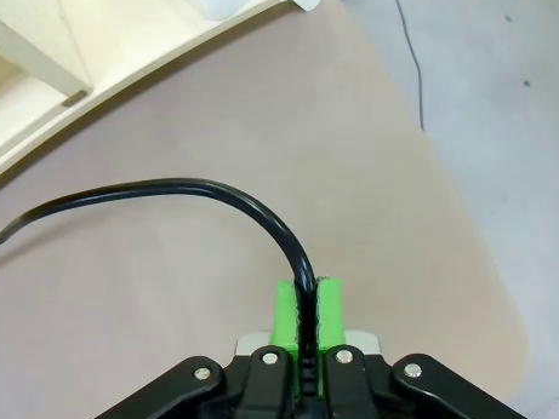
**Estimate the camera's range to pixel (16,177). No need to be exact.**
The distance between the lens and pixel (16,177) is 0.38 m.

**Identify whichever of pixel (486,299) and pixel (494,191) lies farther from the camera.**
Measured from the camera, the farther of pixel (486,299) and pixel (494,191) is pixel (494,191).

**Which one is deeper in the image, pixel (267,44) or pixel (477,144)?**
Measured from the camera, the farther of pixel (477,144) and pixel (267,44) is pixel (477,144).

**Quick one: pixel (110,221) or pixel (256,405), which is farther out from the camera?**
Of pixel (256,405) and pixel (110,221), the one with the larger depth is pixel (110,221).

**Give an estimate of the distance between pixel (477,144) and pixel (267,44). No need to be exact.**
Straight-line distance, pixel (477,144) to pixel (267,44): 1.09 m.

